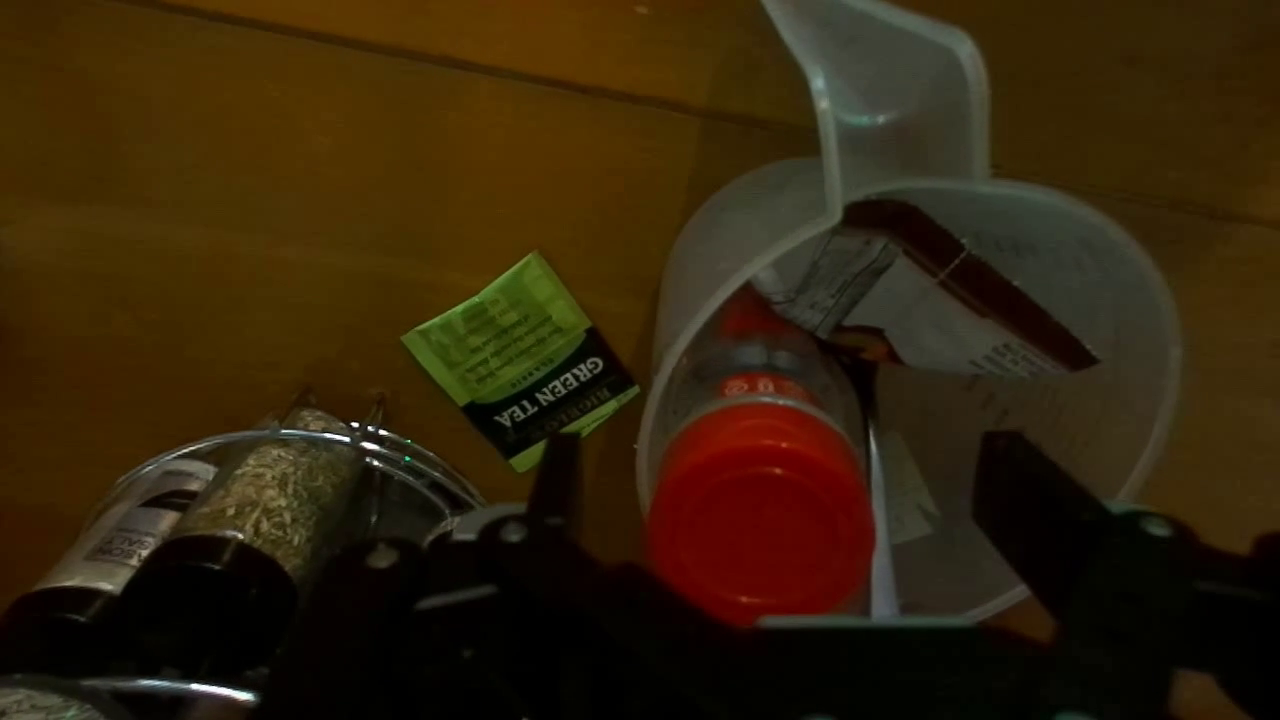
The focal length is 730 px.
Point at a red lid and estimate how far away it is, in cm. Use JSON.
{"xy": [762, 533], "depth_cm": 16.8}
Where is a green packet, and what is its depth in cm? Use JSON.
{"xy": [513, 351], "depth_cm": 29.6}
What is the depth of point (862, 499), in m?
0.166
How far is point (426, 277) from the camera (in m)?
0.284
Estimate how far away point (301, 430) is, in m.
0.256
